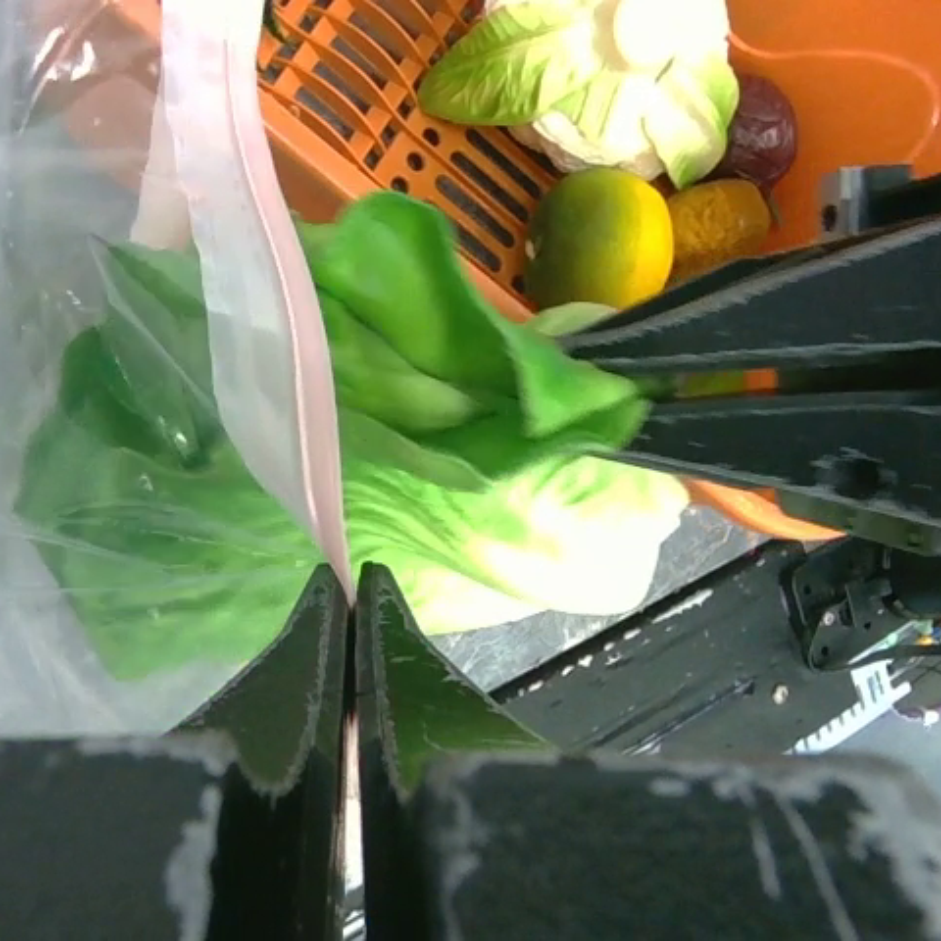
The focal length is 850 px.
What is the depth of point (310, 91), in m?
0.384
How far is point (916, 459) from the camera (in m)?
0.128
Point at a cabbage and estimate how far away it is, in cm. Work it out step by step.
Location: (596, 73)
Endpoints: (420, 94), (738, 94)
Span in pixels = 738 − 420 = 318 px
True span ≈ 14.3 cm
Distance = focal length × true span ÷ span in pixels = 850 × 14.3 ÷ 318 = 38.2 cm
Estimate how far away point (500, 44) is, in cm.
36.8
